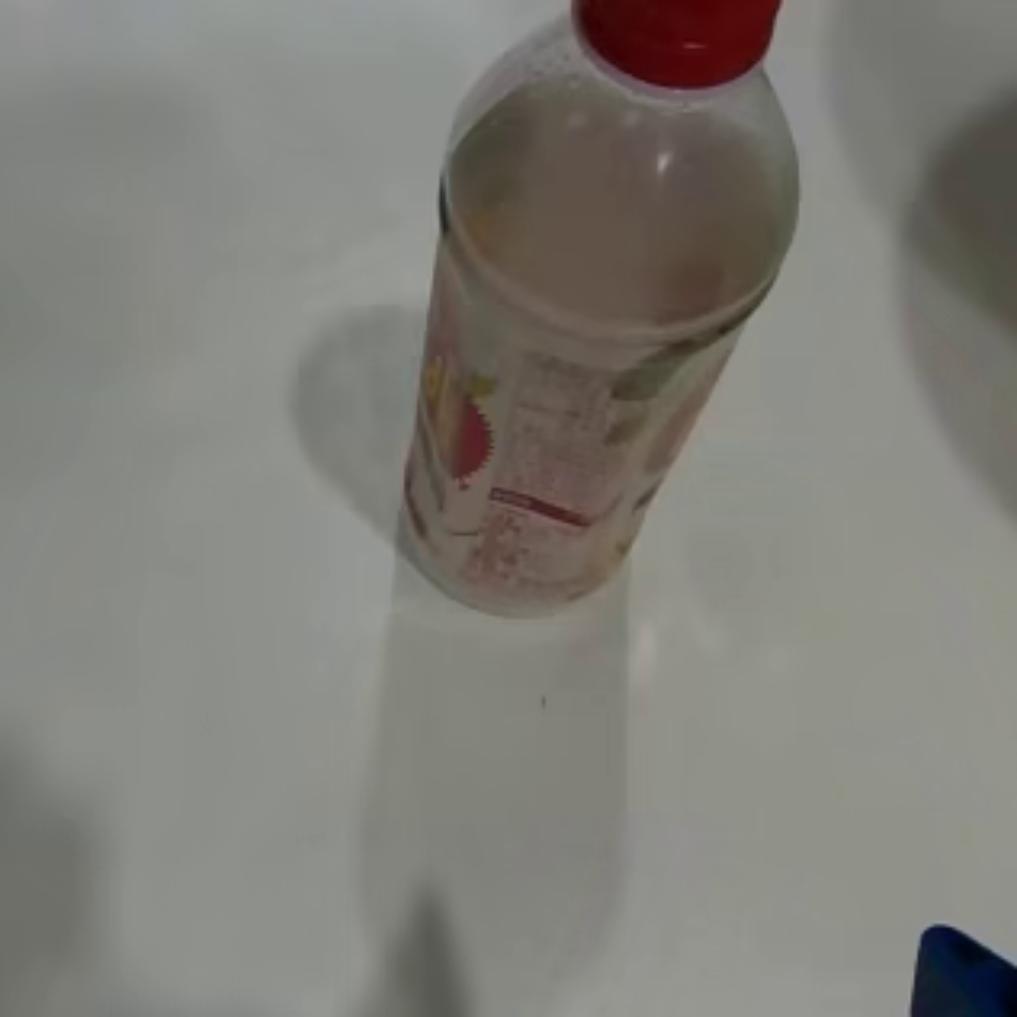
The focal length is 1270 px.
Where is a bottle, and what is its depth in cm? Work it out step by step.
Position in the image: (604, 222)
Endpoints: (439, 199), (786, 242)
Span in pixels = sqrt((786 - 439)**2 + (242 - 199)**2) = 350 px
True span ~ 6.4 cm
Depth = focal length * true span / span in pixels = 1270 * 6.4 / 350 = 23.2 cm
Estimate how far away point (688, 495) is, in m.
0.380
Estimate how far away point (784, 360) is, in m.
0.400
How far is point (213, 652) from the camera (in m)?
0.348
